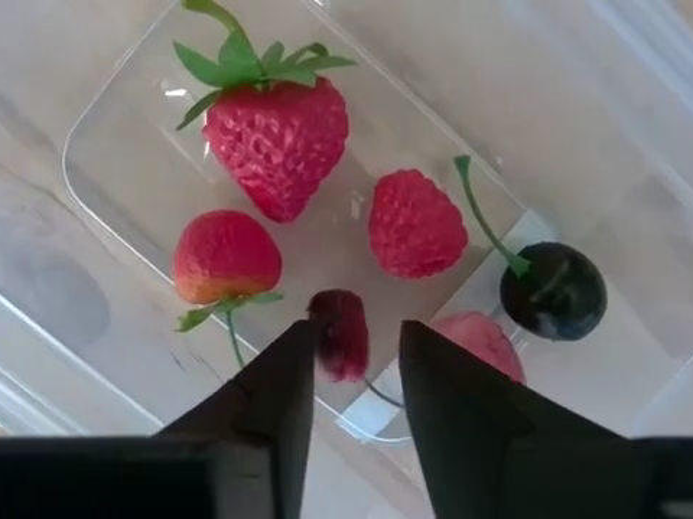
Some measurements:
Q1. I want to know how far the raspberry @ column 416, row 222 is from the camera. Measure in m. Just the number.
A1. 0.113

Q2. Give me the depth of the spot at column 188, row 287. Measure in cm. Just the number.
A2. 11.1

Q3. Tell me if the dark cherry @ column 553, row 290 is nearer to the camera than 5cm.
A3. No.

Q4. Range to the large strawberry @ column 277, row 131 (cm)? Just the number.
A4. 9.8

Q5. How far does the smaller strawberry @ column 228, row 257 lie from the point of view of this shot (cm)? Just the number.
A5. 10.9

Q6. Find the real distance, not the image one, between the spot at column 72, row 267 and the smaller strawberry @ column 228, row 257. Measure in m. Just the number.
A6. 0.052

